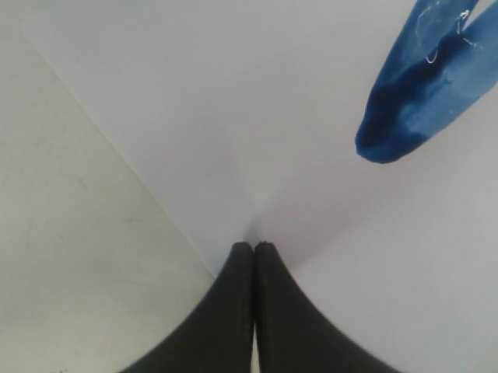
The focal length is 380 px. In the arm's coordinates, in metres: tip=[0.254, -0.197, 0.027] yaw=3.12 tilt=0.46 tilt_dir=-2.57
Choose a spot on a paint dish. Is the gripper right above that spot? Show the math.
Paint dish: pixel (440, 67)
Where the gripper would land: (242, 261)
Offset right in the picture ≈ 0.081 m
Offset up in the picture ≈ 0.068 m
Picture right, in the arm's axes = (cos(yaw), sin(yaw)) = (cos(3.12), sin(3.12)) = (-1.000, 0.022)
Picture up, in the arm's axes = (-sin(yaw), cos(yaw)) = (-0.022, -1.000)
Move = offset right × picture right + offset up × picture up = 0.081 × (-1.000, 0.022) + 0.068 × (-0.022, -1.000) = (-0.082, -0.066) m
Goal = tip + move = (0.254, -0.197) + (-0.082, -0.066) = (0.172, -0.263) m
Distance to move = √((-0.082)² + (-0.066)²) = 0.105 m
Lined up (within 0.02 m)? 0.105 ≥ 0.02, so no
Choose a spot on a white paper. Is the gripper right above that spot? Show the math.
White paper: pixel (230, 101)
Where the gripper would land: (242, 261)
Offset right in the picture ≈ -0.004 m
Offset up in the picture ≈ 0.053 m
Picture right, in the arm's axes = (cos(yaw), sin(yaw)) = (cos(3.12), sin(3.12)) = (-1.000, 0.022)
Picture up, in the arm's axes = (-sin(yaw), cos(yaw)) = (-0.022, -1.000)
Move = offset right × picture right + offset up × picture up = -0.004 × (-1.000, 0.022) + 0.053 × (-0.022, -1.000) = (0.003, -0.053) m
Goal = tip + move = (0.254, -0.197) + (0.003, -0.053) = (0.257, -0.250) m
Distance to move = √(0.003² + (-0.053)²) = 0.053 m
Lined up (within 0.02 m)? 0.053 ≥ 0.02, so no
